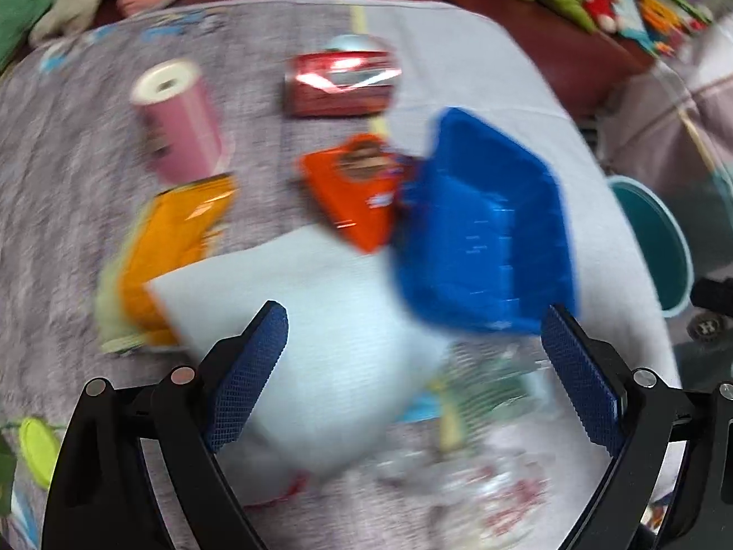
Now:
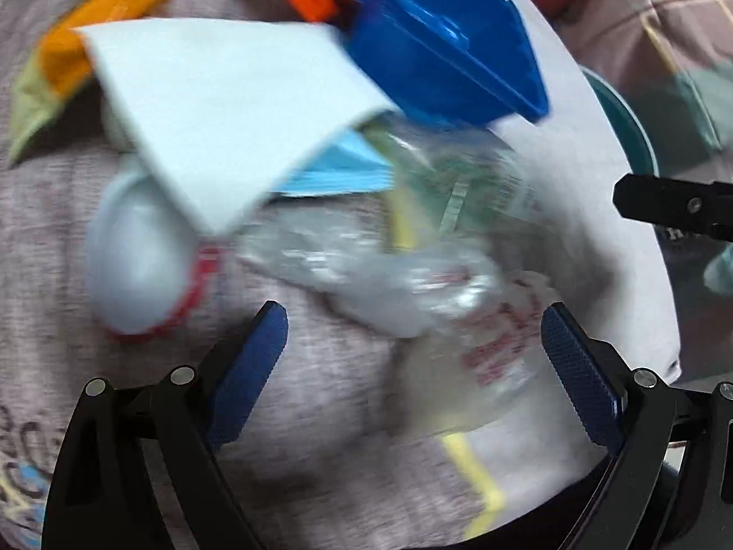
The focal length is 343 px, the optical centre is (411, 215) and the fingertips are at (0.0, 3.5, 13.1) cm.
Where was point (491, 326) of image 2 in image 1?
[508, 499]
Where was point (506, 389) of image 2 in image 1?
[516, 534]
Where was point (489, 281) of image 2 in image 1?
[510, 471]
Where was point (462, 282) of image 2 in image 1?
[489, 477]
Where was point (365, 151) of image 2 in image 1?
[419, 397]
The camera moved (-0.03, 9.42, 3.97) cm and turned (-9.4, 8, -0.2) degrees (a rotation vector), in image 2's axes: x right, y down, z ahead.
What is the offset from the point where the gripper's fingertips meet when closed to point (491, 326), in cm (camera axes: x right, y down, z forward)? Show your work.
In image 1: (508, 499)
Lens distortion: too large to triangulate
Depth by eye ≈ 13.0 cm
Right of the camera ≈ 3.2 cm
Down from the camera ≈ 4.4 cm
Offset = (right, down, depth) - fingertips = (3.2, 4.4, 13.0) - (0.0, 3.5, 13.1) = (3.2, 0.9, -0.1) cm
Would the fingertips close on that exact spot? maybe
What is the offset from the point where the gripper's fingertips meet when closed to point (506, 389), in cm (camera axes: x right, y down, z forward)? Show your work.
In image 1: (516, 534)
Lens distortion: too large to triangulate
Depth by eye ≈ 12.1 cm
Right of the camera ≈ 3.8 cm
Down from the camera ≈ 7.0 cm
Offset = (right, down, depth) - fingertips = (3.8, 7.0, 12.1) - (0.0, 3.5, 13.1) = (3.8, 3.5, -1.0) cm
Would the fingertips close on that exact spot? no
